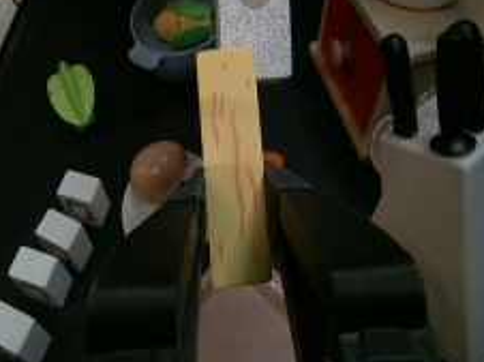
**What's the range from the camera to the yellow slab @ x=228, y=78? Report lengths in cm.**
About 13.2 cm

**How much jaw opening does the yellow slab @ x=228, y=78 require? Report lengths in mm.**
About 22 mm

